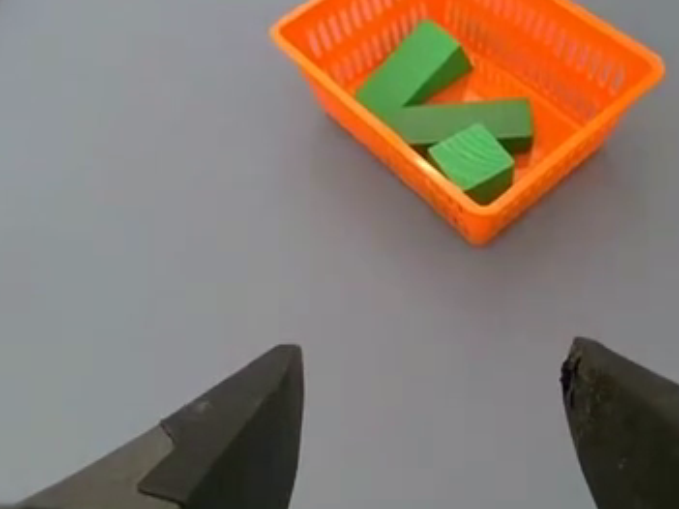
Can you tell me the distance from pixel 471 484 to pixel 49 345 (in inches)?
8.46

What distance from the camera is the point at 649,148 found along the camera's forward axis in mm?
311

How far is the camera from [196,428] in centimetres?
7.4

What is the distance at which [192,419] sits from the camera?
0.251ft

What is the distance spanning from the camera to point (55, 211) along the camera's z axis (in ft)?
1.174

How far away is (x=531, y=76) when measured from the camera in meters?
0.327

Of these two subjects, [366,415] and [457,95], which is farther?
[457,95]

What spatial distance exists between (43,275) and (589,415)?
31.5 cm

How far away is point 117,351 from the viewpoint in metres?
0.311

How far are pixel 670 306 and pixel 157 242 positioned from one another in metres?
0.254

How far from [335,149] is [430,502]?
7.36 inches

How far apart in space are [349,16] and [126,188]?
154mm

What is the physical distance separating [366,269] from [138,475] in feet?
0.809

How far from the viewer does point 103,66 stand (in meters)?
0.405

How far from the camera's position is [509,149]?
1.028 ft

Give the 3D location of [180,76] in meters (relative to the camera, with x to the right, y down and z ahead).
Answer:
(-0.096, -0.109, 0.390)

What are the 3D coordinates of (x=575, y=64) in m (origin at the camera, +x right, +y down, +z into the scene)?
(0.115, -0.092, 0.298)

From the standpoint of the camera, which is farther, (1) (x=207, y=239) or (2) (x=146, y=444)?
(1) (x=207, y=239)

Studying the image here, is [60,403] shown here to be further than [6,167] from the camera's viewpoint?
No

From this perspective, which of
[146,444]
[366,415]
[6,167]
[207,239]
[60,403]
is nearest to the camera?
[146,444]

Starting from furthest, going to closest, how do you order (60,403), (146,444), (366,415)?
(60,403) > (366,415) > (146,444)

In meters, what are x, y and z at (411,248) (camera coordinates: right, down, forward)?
(0.036, -0.003, 0.309)

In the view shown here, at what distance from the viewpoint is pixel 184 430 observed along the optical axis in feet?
0.241
